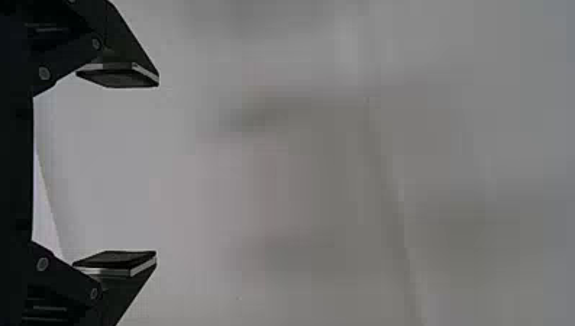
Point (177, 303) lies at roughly 9.9 in from the camera.
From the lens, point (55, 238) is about 10.1 in away.
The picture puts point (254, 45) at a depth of 9.1 in.
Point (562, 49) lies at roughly 8.5 in from the camera.
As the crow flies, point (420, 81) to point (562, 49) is 4.0 in.
